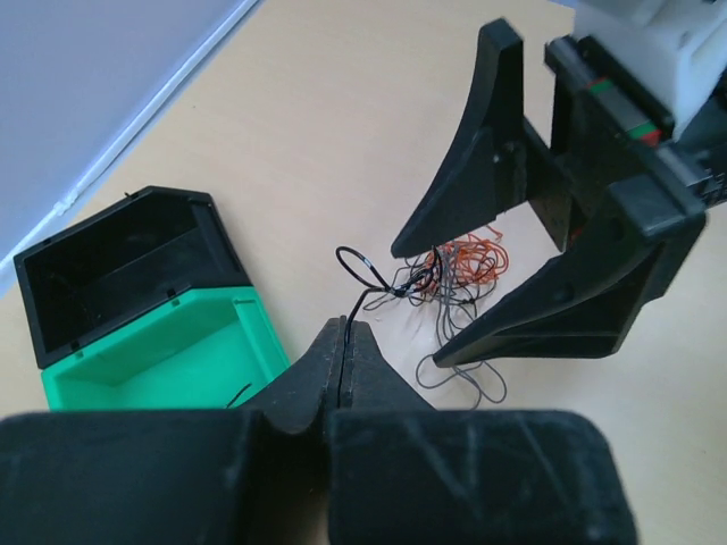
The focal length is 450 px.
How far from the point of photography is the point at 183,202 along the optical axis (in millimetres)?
443

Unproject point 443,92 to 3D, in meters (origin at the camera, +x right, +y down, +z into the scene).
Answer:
(0.089, -0.216, 0.514)

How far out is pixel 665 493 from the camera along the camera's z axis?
0.351 m

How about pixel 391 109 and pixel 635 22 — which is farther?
pixel 391 109

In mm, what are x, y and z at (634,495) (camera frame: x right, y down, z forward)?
(215, 174, 353)

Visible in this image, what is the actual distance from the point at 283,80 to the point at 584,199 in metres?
0.472

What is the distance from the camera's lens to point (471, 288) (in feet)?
1.402

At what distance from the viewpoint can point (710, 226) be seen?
1.393ft

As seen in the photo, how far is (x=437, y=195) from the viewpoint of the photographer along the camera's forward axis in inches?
8.49

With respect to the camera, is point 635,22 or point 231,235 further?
point 231,235

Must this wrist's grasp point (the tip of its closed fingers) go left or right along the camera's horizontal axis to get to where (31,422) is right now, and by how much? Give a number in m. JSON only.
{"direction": "left", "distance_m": 0.020}

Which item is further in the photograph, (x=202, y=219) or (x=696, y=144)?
(x=202, y=219)

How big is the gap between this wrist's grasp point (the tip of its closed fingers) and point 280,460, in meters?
0.104

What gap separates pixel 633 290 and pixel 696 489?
0.311 meters

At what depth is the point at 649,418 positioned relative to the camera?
14.64 inches

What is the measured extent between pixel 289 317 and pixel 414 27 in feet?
1.302

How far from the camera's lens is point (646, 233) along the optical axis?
117 millimetres

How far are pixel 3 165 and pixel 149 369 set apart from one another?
26.4cm

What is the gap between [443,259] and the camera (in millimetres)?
435

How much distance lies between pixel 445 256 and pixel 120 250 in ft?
1.084

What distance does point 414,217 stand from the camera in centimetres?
23.0

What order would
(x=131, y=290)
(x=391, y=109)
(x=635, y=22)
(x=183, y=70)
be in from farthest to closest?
1. (x=183, y=70)
2. (x=391, y=109)
3. (x=131, y=290)
4. (x=635, y=22)

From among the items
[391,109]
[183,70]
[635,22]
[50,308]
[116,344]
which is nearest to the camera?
[635,22]

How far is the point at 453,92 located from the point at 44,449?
546 millimetres

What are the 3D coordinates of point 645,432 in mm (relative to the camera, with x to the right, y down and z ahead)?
(234, 128, 368)

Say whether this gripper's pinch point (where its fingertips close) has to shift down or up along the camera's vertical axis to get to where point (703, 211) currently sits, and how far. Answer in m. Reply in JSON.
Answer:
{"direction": "up", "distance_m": 0.034}

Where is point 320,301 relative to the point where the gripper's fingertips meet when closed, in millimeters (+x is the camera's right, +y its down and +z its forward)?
(-39, 6, 290)
